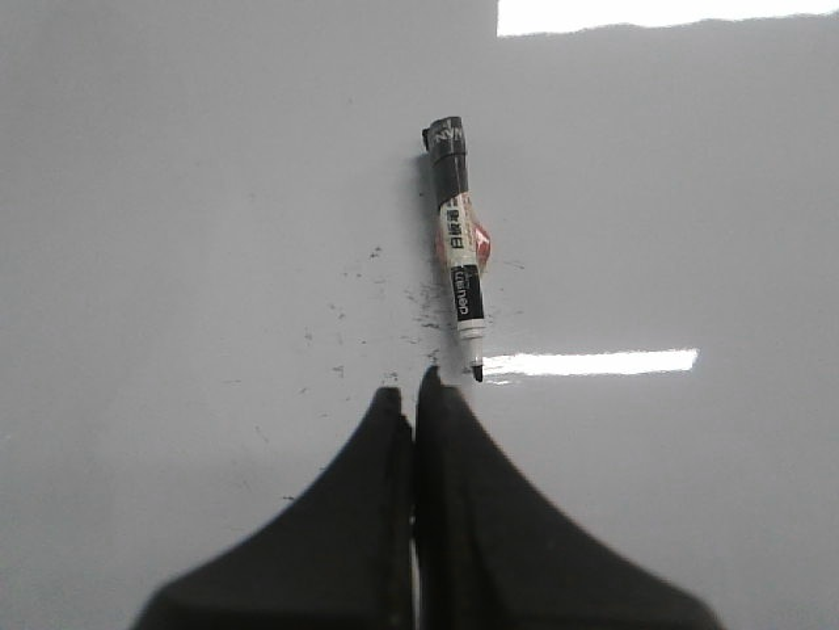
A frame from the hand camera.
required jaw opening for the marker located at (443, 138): 0.016 metres
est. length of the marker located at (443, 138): 0.131 metres
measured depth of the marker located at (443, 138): 0.334 metres
